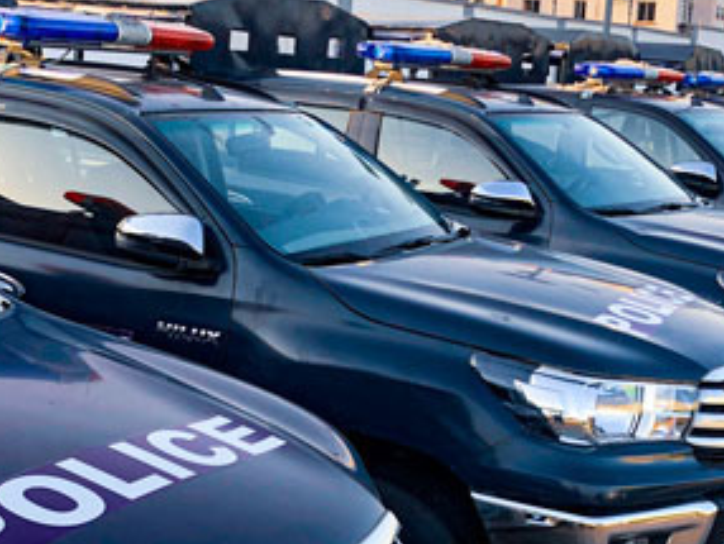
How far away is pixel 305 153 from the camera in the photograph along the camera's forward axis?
4.67 meters

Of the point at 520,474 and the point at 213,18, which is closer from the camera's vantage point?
the point at 520,474

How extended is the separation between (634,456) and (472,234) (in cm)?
159

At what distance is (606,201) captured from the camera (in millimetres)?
6027

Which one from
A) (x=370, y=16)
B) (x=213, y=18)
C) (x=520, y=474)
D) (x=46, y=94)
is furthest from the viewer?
(x=370, y=16)

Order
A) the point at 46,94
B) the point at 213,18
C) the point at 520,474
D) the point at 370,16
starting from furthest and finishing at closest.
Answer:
the point at 370,16
the point at 213,18
the point at 46,94
the point at 520,474

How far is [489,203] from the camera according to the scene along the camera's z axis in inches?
219

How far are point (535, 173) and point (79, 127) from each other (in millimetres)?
2373

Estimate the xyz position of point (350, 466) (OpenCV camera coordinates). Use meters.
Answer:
(-0.02, 0.42, 2.66)

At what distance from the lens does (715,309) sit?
4.45m

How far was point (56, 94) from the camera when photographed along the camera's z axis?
4.25 metres

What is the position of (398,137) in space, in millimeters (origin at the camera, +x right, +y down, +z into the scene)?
(177, -632, 5946)

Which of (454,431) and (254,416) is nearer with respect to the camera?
(254,416)

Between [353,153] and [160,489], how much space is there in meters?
2.88

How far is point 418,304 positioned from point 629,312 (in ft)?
2.47

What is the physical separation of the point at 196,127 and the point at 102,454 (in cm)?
220

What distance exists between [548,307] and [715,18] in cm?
5689

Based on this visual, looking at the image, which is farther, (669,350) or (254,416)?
(669,350)

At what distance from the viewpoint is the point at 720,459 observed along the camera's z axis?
3.76 metres

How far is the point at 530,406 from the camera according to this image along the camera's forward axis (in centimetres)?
352

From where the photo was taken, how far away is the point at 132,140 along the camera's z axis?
4.06 m

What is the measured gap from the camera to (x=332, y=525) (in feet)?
7.42

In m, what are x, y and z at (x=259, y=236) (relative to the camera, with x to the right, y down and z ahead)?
(-0.33, -0.11, 3.97)
